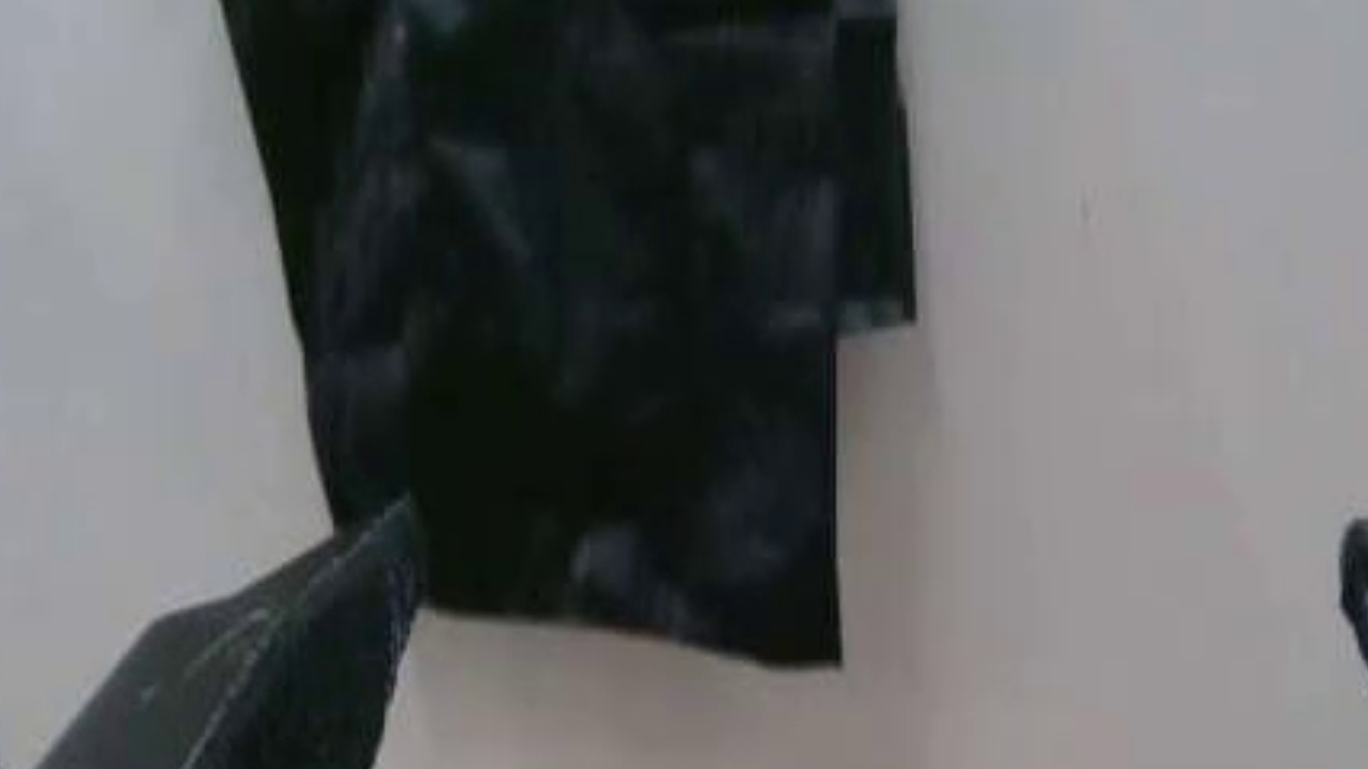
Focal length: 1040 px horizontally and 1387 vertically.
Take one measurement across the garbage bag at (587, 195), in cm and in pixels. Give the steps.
Real size ≈ 33.1 cm
Edge pixels: (278, 213), (904, 178)
Size in the image = √((904 - 278)² + (213 - 178)²) = 627 px
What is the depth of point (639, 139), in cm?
49.5
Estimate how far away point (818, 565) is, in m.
0.473
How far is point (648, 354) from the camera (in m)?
0.501
